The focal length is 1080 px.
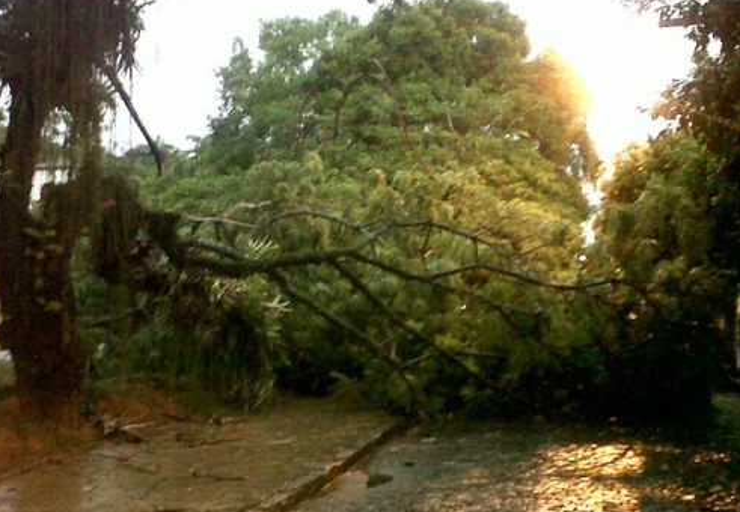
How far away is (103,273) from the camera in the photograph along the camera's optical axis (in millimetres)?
13762

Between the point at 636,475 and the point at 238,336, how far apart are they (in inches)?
249

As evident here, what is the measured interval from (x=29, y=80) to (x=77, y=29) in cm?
84

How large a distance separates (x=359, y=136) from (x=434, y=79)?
254 cm

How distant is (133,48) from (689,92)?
21.0ft

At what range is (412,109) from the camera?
2634cm

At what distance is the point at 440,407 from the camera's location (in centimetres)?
1640

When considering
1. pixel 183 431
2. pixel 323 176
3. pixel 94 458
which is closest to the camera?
pixel 94 458

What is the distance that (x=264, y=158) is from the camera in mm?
24353

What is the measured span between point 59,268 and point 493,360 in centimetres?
681

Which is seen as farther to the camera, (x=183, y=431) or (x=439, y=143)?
(x=439, y=143)

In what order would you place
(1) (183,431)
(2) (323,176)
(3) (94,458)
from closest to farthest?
(3) (94,458)
(1) (183,431)
(2) (323,176)

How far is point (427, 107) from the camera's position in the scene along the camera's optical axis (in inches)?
1047

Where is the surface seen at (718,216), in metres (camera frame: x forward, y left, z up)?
(19.22, -6.23, 0.72)

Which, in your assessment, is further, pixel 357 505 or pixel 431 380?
pixel 431 380

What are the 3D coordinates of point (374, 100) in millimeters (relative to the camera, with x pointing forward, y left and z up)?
(26573, -113, 3821)

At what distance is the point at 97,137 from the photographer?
11528mm

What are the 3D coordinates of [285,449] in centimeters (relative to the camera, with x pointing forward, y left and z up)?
(1289, 101, -231)

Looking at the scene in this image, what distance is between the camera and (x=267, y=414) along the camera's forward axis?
1653 centimetres

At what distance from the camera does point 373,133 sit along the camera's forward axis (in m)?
25.7

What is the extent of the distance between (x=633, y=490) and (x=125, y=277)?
6941mm

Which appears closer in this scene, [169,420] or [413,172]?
[169,420]

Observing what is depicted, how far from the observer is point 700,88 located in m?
12.4
